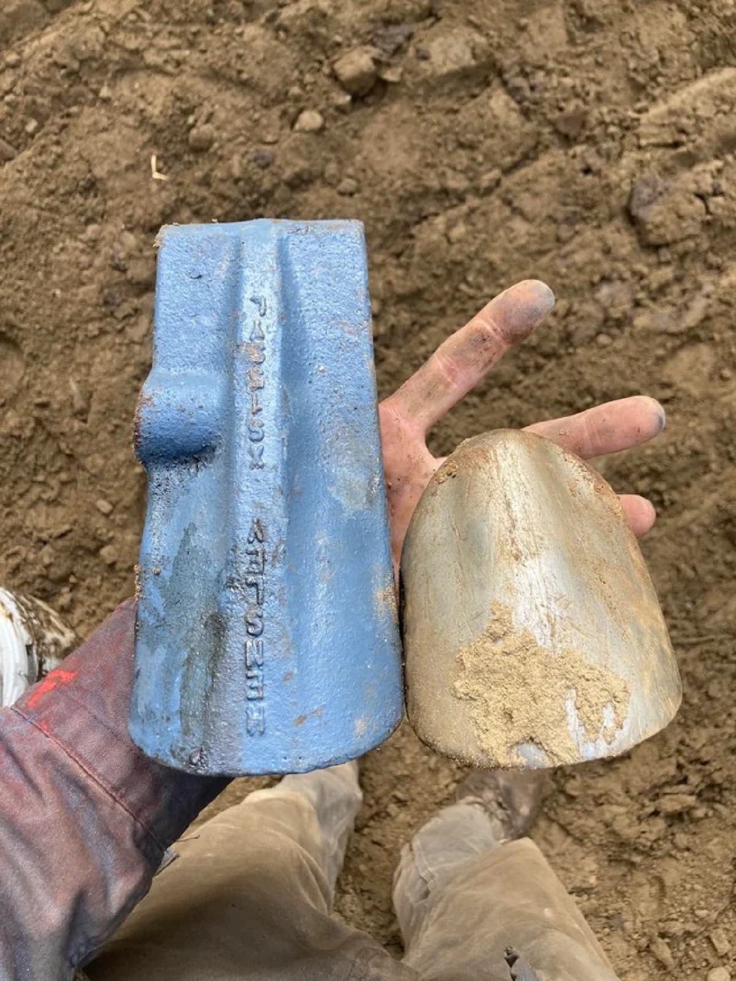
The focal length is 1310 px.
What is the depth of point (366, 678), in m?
0.608
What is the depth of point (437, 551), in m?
0.640
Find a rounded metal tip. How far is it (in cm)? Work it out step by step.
Pixel: (531, 612)
Edge pixels: (487, 432), (569, 762)
Apparent size = sqrt((569 - 487)^2 + (762 - 432)^2) = 340 px
Real size ≈ 16.0 cm
Depth = focal length * real size / apparent size = 1310 * 16.0 / 340 = 61.6 cm
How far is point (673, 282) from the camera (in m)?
0.903
